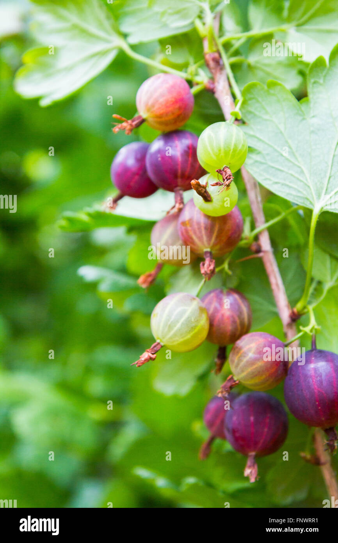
### Let's figure out how wide the striped gooseberry near (256, 428) is.
0.6 inches.

### Tell me the actual length of the thin stem near (310, 263).
1.0 inches.

### how long the striped gooseberry near (256, 428) in real life
0.9 inches.

